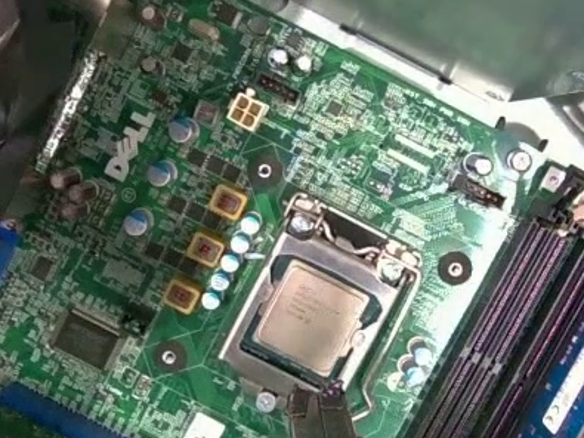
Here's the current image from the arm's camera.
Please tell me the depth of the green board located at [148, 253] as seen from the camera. roughly 20.8 cm
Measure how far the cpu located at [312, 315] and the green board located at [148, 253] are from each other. roughly 6.2 cm
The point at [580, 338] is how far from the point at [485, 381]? roughly 3.5 cm
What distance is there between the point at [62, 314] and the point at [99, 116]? roughly 7.2 cm
